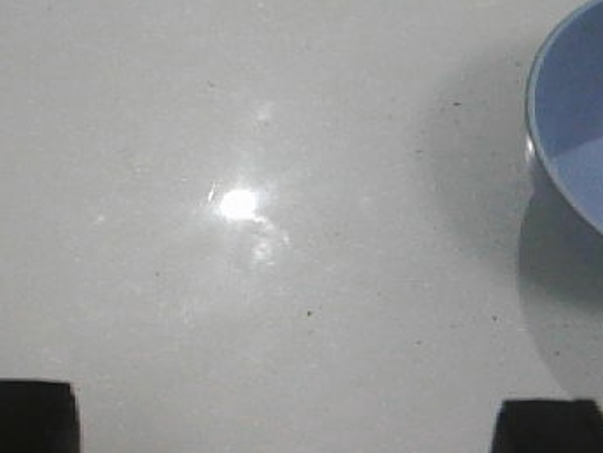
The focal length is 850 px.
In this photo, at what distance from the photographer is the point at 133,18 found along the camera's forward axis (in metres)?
0.40

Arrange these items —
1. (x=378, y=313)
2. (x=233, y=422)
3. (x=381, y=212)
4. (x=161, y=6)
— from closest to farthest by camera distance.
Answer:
(x=233, y=422) → (x=378, y=313) → (x=381, y=212) → (x=161, y=6)

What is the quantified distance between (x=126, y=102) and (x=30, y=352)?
0.12 metres

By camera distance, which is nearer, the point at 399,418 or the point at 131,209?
the point at 399,418

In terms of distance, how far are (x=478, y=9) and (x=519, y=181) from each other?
0.10 m

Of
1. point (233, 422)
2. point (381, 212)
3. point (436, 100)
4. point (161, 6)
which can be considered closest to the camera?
point (233, 422)

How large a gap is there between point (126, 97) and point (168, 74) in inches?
0.86

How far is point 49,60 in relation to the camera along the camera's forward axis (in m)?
0.39

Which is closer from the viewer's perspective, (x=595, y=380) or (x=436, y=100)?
(x=595, y=380)

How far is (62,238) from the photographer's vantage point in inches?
13.56

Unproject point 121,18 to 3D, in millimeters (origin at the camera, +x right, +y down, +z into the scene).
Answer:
(-84, -97, 402)

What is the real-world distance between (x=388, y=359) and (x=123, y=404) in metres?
0.10

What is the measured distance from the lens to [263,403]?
0.31 metres

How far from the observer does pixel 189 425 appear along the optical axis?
0.31 meters

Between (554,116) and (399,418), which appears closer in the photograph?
(399,418)

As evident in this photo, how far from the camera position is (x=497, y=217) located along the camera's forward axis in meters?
0.35

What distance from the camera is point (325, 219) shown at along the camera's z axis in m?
0.35

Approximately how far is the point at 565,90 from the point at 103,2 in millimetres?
213

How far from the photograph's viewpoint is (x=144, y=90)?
382 millimetres

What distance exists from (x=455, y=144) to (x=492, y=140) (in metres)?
0.02

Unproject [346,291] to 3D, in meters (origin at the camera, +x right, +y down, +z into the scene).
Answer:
(0.018, 0.025, 0.335)

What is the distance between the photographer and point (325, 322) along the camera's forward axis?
1.078 feet

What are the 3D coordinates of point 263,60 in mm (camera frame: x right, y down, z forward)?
(-17, -75, 391)
